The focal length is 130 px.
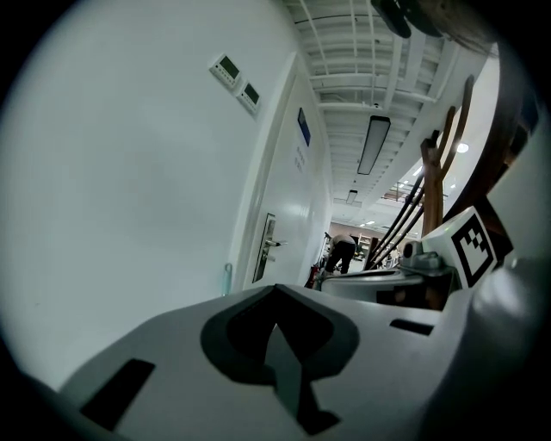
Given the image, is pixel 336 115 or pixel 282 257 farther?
pixel 336 115

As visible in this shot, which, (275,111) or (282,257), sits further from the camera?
(282,257)

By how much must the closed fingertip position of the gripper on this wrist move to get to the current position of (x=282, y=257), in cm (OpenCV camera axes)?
(3.4, 18.5, 73.7)

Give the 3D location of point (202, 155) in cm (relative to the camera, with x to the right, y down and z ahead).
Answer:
(-16.5, -14.8, 25.1)

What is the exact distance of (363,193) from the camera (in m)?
3.378

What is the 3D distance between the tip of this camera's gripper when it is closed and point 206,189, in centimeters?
27.8

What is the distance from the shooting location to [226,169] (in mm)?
324

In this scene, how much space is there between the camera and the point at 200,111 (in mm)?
207

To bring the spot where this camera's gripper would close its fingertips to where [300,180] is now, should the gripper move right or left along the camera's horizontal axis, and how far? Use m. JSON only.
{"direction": "right", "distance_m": 0.161}

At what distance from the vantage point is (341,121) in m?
1.302

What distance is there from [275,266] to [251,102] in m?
0.787

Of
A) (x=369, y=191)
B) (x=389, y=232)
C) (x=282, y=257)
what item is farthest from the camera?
(x=369, y=191)

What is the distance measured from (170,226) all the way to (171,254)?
0.061 metres

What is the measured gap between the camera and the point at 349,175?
8.756ft

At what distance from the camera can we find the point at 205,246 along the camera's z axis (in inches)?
12.30

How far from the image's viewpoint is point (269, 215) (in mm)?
582

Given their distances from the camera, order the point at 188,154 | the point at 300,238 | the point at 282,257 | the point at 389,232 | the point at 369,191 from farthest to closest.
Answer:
1. the point at 369,191
2. the point at 389,232
3. the point at 300,238
4. the point at 282,257
5. the point at 188,154

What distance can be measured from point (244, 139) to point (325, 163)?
163.5 cm

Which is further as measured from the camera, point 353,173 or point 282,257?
point 353,173

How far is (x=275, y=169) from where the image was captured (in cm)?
54.3

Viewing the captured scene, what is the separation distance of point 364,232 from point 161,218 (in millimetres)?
6916

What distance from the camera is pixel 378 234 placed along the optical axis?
523.5 cm

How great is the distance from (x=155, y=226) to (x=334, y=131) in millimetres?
2123

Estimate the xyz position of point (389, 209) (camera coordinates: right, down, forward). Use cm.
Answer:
(412.7, -42.5, 386.7)

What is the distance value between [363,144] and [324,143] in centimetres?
81.2

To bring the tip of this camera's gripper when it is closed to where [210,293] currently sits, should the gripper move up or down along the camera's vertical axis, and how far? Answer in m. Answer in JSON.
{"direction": "down", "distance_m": 0.170}

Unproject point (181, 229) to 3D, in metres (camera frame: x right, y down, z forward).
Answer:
(-0.206, 0.018, 0.245)
